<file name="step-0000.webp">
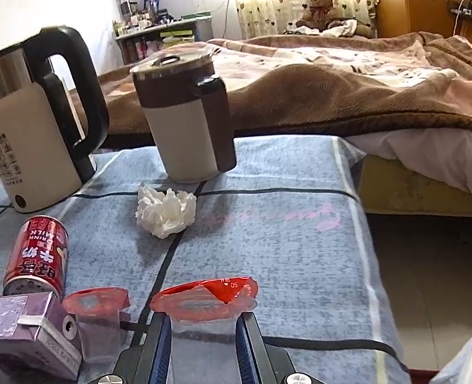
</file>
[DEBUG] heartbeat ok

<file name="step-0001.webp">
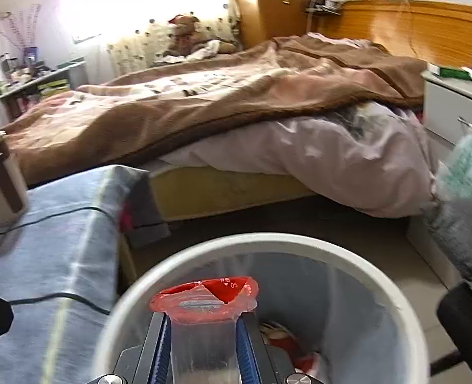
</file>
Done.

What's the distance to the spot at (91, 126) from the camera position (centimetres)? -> approximately 77.1 centimetres
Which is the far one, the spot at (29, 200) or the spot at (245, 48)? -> the spot at (245, 48)
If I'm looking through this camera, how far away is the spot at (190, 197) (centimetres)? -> approximately 80.9 centimetres
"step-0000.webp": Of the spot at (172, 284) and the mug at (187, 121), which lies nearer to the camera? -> the spot at (172, 284)
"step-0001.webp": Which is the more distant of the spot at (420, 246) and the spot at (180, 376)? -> the spot at (420, 246)
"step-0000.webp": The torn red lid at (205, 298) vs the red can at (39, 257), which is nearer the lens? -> the torn red lid
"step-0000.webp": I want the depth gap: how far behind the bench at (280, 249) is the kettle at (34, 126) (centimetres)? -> approximately 8.2 centimetres
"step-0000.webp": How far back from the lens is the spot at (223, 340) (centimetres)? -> approximately 13.4 centimetres
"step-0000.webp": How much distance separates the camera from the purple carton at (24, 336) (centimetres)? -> approximately 13.2 centimetres
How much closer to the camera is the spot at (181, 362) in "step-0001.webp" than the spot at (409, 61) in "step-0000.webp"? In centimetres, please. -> 116.6 centimetres
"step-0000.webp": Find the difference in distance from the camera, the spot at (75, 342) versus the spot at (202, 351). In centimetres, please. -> approximately 3.6 centimetres
